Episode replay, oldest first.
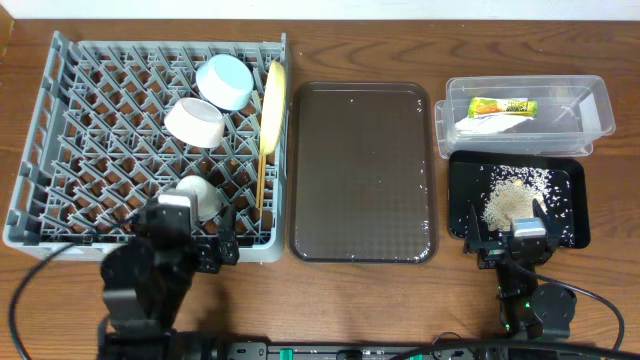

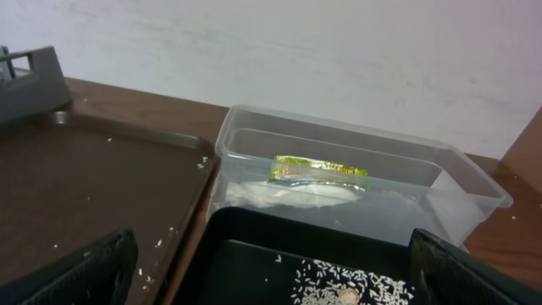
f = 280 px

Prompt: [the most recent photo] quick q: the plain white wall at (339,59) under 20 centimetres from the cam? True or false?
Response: false

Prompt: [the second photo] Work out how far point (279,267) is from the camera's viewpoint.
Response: It's roughly 28.4 centimetres from the lens.

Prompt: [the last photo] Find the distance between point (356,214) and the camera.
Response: 29.5 centimetres or so.

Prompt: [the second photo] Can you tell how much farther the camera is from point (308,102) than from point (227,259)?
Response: Point (308,102) sits 32.4 centimetres further back.

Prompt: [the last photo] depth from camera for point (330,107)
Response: It's about 60.9 centimetres away.

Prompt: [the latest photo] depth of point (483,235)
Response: 39.2 centimetres from the camera.

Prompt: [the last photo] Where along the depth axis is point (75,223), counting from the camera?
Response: Somewhere near 28.4 centimetres.

